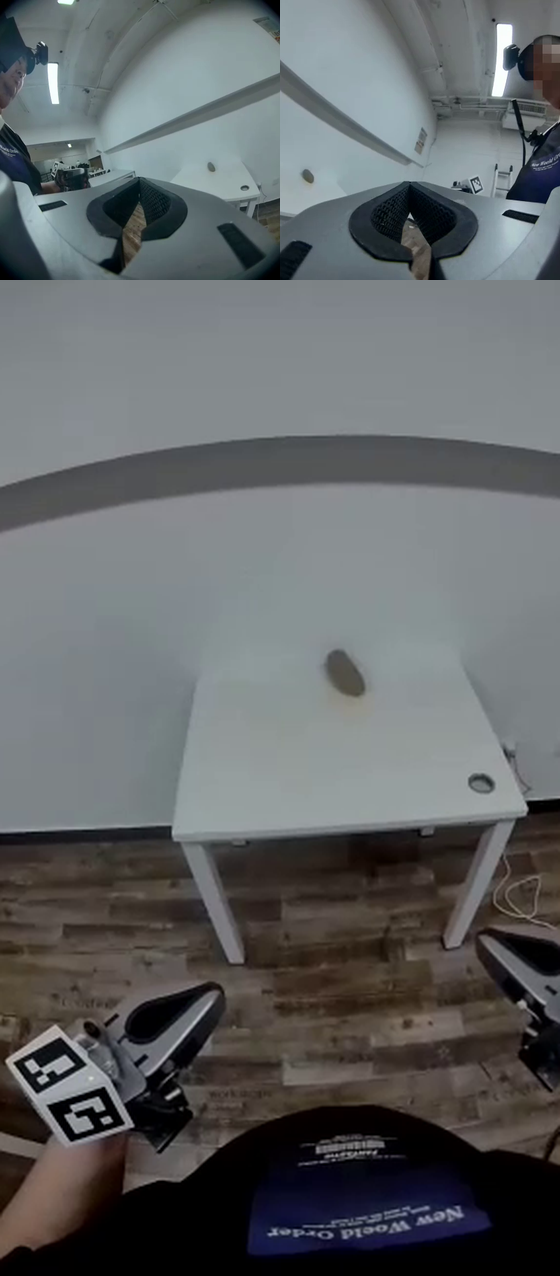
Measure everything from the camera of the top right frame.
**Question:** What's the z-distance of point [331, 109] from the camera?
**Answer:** ~0.90 metres

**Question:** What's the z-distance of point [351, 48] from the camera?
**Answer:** ~0.76 metres

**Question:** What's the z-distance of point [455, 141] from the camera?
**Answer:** ~3.12 metres

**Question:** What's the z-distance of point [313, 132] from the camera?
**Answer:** ~0.76 metres

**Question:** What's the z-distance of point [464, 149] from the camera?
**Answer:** ~2.95 metres

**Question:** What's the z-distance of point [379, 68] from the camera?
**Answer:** ~1.18 metres

